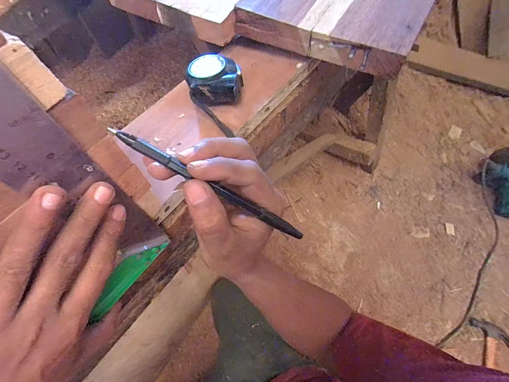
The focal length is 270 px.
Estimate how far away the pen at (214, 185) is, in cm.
19.0
